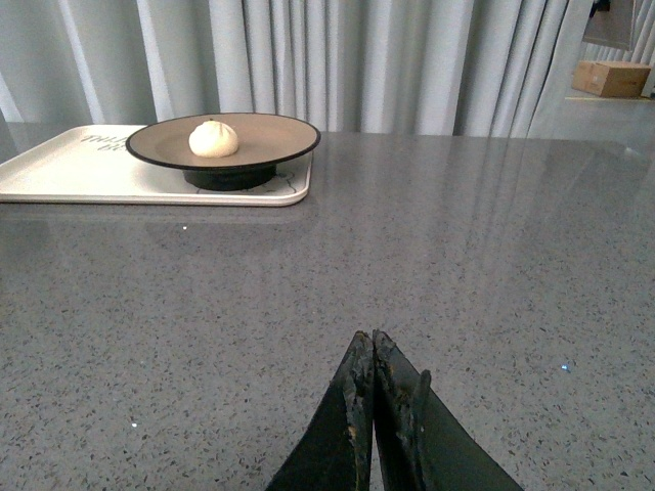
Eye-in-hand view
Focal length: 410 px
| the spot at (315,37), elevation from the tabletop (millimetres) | 144 |
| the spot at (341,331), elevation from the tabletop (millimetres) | 0 |
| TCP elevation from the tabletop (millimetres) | 120 |
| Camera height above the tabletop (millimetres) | 192 |
